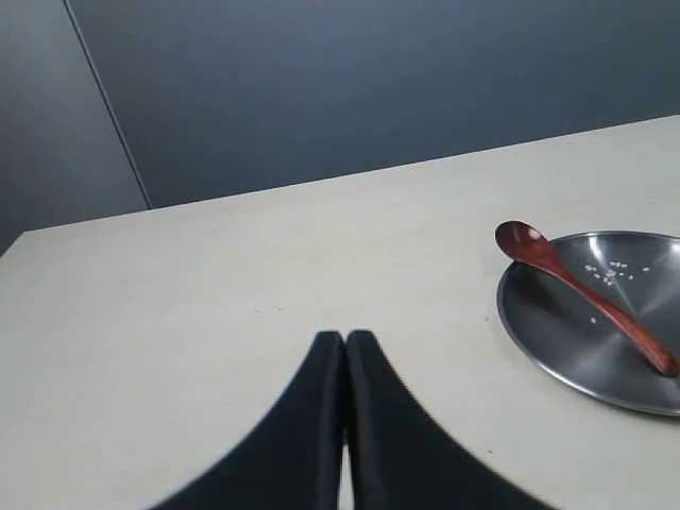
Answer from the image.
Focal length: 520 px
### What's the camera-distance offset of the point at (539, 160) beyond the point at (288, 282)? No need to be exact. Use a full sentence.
From the camera, the point at (539, 160) is more distant than the point at (288, 282) by 14 cm.

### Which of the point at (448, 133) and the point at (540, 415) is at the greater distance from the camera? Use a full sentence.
Looking at the point at (448, 133) and the point at (540, 415), the one further back is the point at (448, 133).

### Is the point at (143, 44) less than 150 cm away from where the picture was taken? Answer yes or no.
yes

